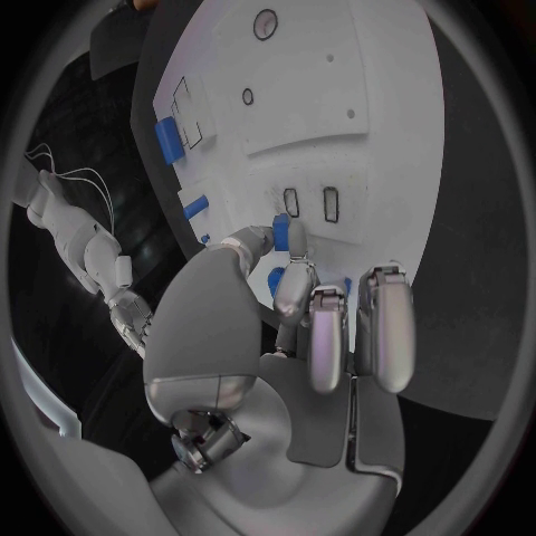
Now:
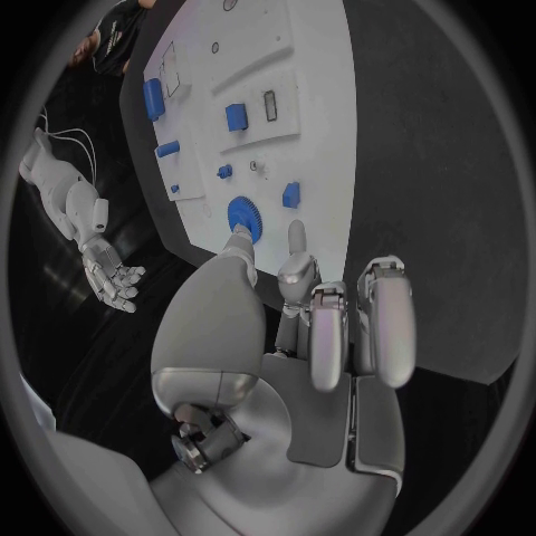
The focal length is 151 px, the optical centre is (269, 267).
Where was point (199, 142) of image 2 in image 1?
[232, 202]
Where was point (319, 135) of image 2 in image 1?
[383, 248]
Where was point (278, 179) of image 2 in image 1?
[329, 271]
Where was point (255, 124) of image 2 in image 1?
[308, 217]
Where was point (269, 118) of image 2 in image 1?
[328, 218]
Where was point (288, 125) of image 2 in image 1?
[352, 234]
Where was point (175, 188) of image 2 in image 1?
[206, 238]
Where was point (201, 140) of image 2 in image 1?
[235, 201]
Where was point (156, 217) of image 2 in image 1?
[182, 243]
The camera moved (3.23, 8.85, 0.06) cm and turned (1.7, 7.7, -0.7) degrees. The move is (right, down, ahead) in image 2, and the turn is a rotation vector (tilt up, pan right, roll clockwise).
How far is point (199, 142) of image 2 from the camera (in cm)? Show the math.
In image 1: (232, 202)
Lens distortion: too large to triangulate
Depth: about 18.7 cm
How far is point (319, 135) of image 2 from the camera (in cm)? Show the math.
In image 1: (383, 248)
Lens distortion: too large to triangulate
Depth: about 11.3 cm
